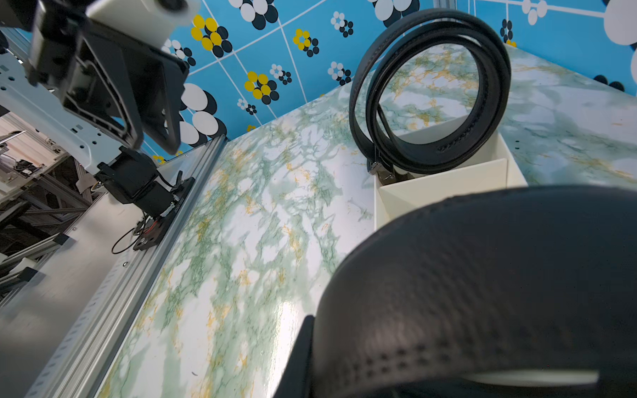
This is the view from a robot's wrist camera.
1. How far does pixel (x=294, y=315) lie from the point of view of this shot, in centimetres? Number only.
25.6
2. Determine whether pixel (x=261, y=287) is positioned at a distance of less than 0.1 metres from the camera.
no
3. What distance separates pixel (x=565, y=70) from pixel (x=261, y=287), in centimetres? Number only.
50.1
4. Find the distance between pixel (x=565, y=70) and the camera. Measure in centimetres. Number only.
31.5
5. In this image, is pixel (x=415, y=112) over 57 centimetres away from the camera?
no
